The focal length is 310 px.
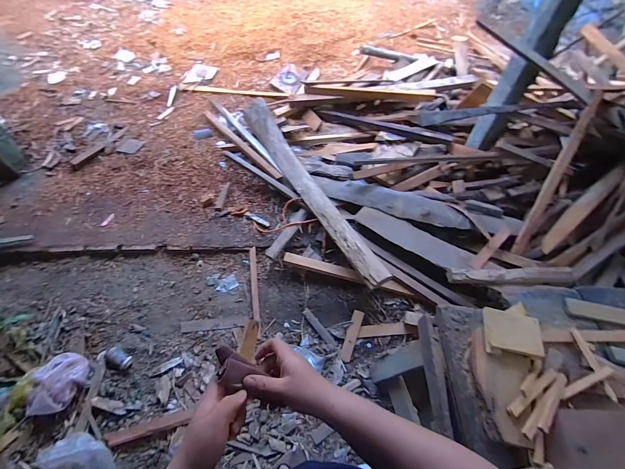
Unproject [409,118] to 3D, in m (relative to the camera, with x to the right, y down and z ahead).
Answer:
(0.613, -0.732, 1.987)

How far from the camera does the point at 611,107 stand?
1.487m

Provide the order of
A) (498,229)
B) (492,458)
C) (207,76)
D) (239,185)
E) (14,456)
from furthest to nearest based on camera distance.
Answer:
(207,76) → (239,185) → (498,229) → (14,456) → (492,458)

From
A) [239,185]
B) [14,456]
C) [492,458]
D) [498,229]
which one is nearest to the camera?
[492,458]

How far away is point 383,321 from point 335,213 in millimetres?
576

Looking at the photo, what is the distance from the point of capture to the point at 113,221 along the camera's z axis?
5.320ft

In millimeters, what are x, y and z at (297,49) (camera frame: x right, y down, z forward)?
(-115, -1379, 2340)

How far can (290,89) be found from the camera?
2.102 m

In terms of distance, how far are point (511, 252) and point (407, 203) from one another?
53.7 centimetres

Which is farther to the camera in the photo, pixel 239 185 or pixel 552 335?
pixel 239 185

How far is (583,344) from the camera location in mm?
813

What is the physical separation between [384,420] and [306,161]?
1610 millimetres

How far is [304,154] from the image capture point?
1.908 meters

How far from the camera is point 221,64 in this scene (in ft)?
7.438

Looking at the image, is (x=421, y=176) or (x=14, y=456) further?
(x=421, y=176)

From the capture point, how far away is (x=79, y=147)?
6.234 feet

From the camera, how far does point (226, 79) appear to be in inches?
85.63

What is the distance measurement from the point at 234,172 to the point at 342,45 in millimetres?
1407

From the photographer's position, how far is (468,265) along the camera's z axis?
1.448 metres

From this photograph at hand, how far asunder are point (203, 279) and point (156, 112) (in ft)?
4.182

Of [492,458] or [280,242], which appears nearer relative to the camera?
[492,458]

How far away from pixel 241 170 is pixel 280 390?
162.5 cm

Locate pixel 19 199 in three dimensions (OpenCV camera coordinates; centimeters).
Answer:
(-156.9, -18.8, 168.5)
